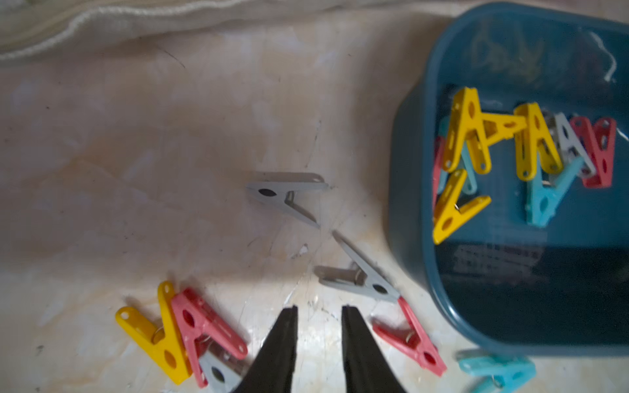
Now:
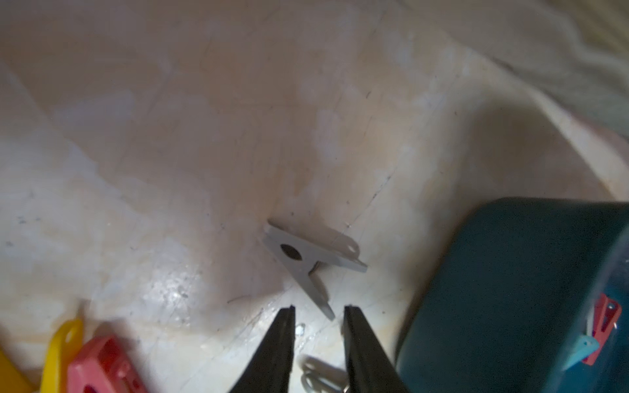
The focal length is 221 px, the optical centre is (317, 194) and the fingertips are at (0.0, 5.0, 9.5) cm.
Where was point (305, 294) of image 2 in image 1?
[297, 220]
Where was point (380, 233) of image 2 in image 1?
[332, 160]
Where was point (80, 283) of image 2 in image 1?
[163, 261]
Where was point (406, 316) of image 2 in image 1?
[384, 212]
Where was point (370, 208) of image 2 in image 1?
[316, 147]
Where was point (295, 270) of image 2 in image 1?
[277, 204]
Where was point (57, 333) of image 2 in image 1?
[159, 288]
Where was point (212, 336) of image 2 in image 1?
[247, 271]
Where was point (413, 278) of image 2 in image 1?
[376, 181]
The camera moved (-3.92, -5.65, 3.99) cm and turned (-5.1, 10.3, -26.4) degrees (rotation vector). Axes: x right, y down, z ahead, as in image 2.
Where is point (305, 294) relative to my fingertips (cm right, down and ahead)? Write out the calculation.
In image 1: (297, 220)
Lens distortion: small
Corrected for the turn = (297, 220) rotated by (5.1, -10.3, 26.4) degrees = (252, 180)
Parallax in y = 180 - 294 = -114 px
Pixels from centre = 180 - 194 = -14 px
Depth = (focal length * move down - pixels from centre * move ahead) / parallax = (221 * (-5.65) - (-14) * 3.99) / (-114) = (-1248.65 - (-55.86)) / (-114) = -1192.79 / (-114) = 10.5 cm
Right of the camera: about -0.5 cm
Down from the camera: about 4.4 cm
From the fingertips = (right, down, depth) - fingertips = (-0.5, 4.4, 10.5) - (0.0, 5.0, 9.5) = (-0.5, -0.6, 1.0) cm
Between the fingers? maybe
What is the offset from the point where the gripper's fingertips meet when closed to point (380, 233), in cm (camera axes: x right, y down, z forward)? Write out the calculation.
In image 1: (332, 160)
Lens distortion: small
Corrected for the turn = (332, 160) rotated by (5.1, -10.3, 26.4) degrees = (312, 142)
Parallax in y = 142 - 233 = -91 px
Pixels from centre = 142 - 194 = -52 px
Depth = (focal length * move down - pixels from centre * move ahead) / parallax = (221 * (-5.65) - (-52) * 3.99) / (-91) = (-1248.65 - (-207.48)) / (-91) = -1041.17 / (-91) = 11.4 cm
Right of the camera = (x - centre x) * depth / focal length = (380 - 317) * 11.4 / 221 = 3.2 cm
Down from the camera = (y - centre y) * depth / focal length = (233 - 194) * 11.4 / 221 = 2.0 cm
From the fingertips = (right, down, depth) - fingertips = (3.2, 2.0, 11.4) - (0.0, 5.0, 9.5) = (3.2, -3.0, 1.9) cm
Between the fingers? no
